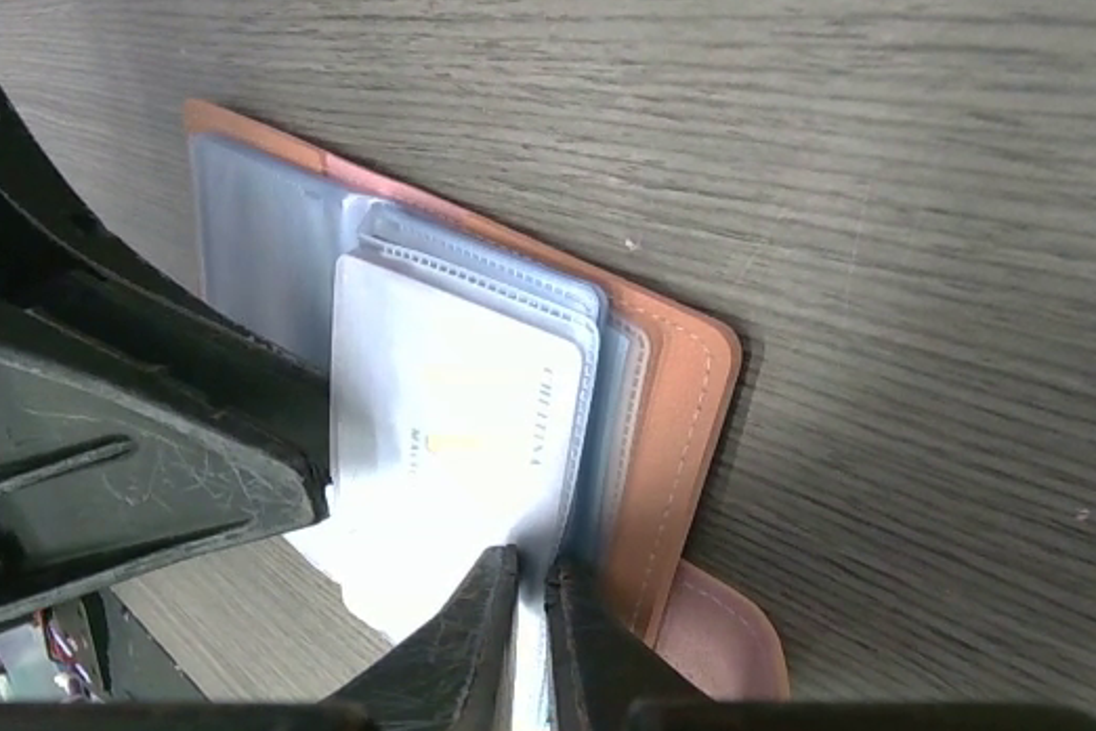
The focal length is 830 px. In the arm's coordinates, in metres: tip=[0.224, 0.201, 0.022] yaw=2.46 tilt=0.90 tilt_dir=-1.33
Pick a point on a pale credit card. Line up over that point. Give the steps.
Pale credit card: pixel (448, 429)
Where the gripper would land: (529, 566)
Gap right in the image ≈ -0.015 m
Gap up in the image ≈ 0.024 m
Image right, in the arm's axes = (cos(yaw), sin(yaw)) = (cos(2.46), sin(2.46)) = (-0.777, 0.630)
Image up, in the arm's axes = (-sin(yaw), cos(yaw)) = (-0.630, -0.777)
Move = gap right × image right + gap up × image up = -0.015 × (-0.777, 0.630) + 0.024 × (-0.630, -0.777) = (-0.003, -0.028) m
New position = tip + move = (0.224, 0.201) + (-0.003, -0.028) = (0.221, 0.173) m
Distance to move = √((-0.003)² + (-0.028)²) = 0.028 m
Already lined up (within 0.02 m)? 0.028 ≥ 0.02, so no
